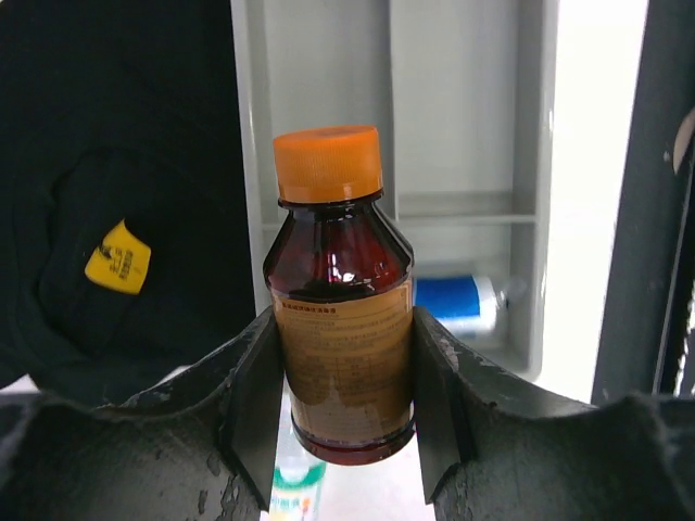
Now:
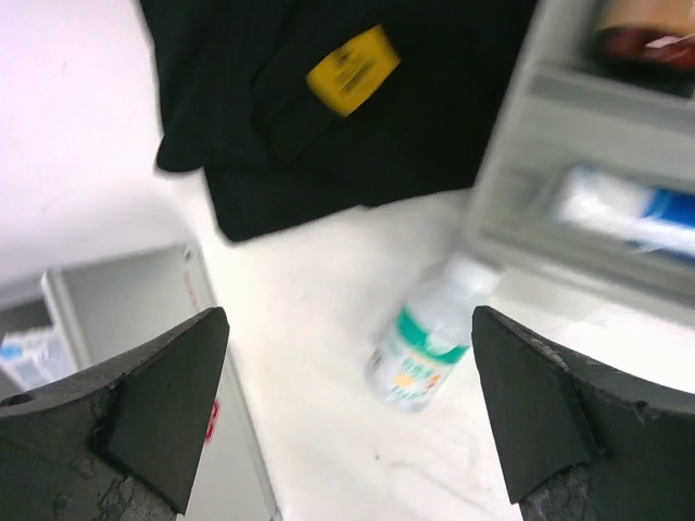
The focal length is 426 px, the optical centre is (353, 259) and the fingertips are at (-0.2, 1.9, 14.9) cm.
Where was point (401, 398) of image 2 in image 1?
out of view
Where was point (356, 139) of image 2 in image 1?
[159, 305]
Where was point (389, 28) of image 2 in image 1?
[131, 222]
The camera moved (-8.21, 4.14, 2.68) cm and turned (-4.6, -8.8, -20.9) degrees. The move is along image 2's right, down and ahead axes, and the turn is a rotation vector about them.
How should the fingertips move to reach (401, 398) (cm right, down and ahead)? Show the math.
Match in image 1: out of view, so can't triangulate
Depth by eye ≈ 24.7 cm
Right of the camera = (x - centre x) × depth / focal length = (401 - 353) × 24.7 / 426 = 2.8 cm
Down from the camera = (y - centre y) × depth / focal length = (398 - 259) × 24.7 / 426 = 8.1 cm
Offset = (right, down, depth) - fingertips = (2.8, 8.1, 24.7) - (-0.2, 1.9, 14.9) = (3.0, 6.2, 9.8) cm
Would the fingertips close on that exact spot? no
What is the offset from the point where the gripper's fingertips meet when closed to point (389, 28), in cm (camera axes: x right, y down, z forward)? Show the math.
Match in image 1: (131, 222)
Lens distortion: small
Corrected for the turn = (131, 222) rotated by (4.6, 8.8, 20.9) degrees = (236, 129)
Disparity in x = 236 - 389 = -153 px
Pixels from centre = 236 - 353 = -117 px
Depth = (focal length × move right - pixels from centre × move ahead) / disparity = (426 × (-8.21) - (-117) × 2.68) / (-153) = (-3497.46 - (-313.56)) / (-153) = -3183.9 / (-153) = 20.8 cm
Right of the camera = (x - centre x) × depth / focal length = (389 - 353) × 20.8 / 426 = 1.8 cm
Down from the camera = (y - centre y) × depth / focal length = (28 - 259) × 20.8 / 426 = -11.3 cm
Offset = (right, down, depth) - fingertips = (1.8, -11.3, 20.8) - (-0.2, 1.9, 14.9) = (2.0, -13.2, 5.9) cm
Would the fingertips close on that exact spot? no
